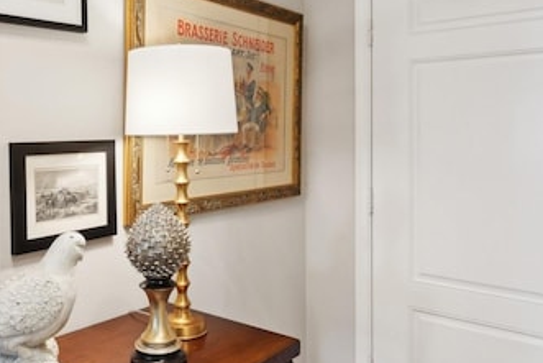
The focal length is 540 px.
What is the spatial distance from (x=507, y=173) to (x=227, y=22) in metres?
1.20

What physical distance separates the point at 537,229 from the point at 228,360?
135 centimetres

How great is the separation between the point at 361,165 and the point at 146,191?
1099 millimetres

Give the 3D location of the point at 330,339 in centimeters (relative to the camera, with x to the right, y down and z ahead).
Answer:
(26, 72, 264)

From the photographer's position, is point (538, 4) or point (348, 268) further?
point (348, 268)

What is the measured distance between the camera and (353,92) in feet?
8.08

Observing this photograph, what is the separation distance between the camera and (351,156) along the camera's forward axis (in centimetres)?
251

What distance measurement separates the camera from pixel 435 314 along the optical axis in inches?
93.4

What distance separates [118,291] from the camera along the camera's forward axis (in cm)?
165

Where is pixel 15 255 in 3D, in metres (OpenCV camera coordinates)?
(-0.66, 0.19, 1.33)

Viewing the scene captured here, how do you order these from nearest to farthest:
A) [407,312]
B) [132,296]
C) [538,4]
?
[132,296] → [538,4] → [407,312]

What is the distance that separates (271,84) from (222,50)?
0.87m

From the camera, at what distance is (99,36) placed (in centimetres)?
153

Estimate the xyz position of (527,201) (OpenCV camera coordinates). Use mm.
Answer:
(925, 61, 2151)

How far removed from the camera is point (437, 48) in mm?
2253

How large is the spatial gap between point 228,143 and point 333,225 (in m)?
0.74

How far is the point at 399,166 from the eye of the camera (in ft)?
7.83

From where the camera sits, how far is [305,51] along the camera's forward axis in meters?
2.56

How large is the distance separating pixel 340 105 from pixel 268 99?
384mm

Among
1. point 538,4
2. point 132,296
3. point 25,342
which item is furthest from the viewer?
point 538,4

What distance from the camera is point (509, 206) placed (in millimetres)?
2186

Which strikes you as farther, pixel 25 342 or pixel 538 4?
pixel 538 4

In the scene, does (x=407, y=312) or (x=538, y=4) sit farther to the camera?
(x=407, y=312)
